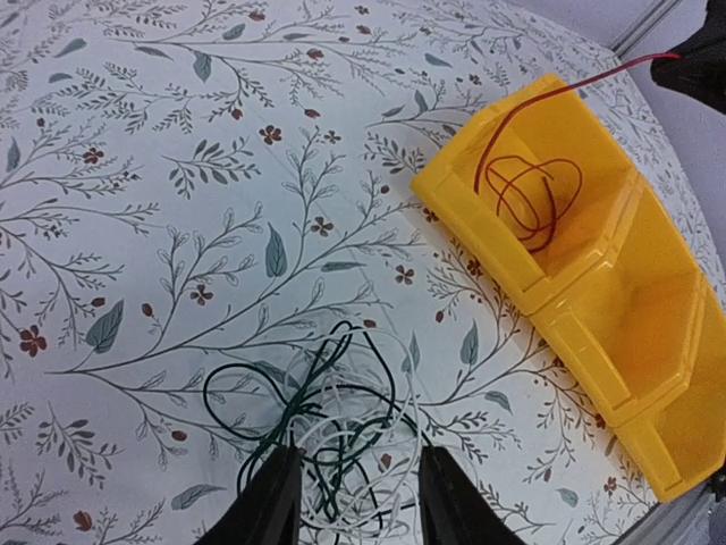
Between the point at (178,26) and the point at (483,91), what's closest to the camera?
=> The point at (178,26)
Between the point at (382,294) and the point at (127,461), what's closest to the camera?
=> The point at (127,461)
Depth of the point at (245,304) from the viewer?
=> About 0.214m
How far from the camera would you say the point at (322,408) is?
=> About 0.208m
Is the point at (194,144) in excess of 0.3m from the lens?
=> No
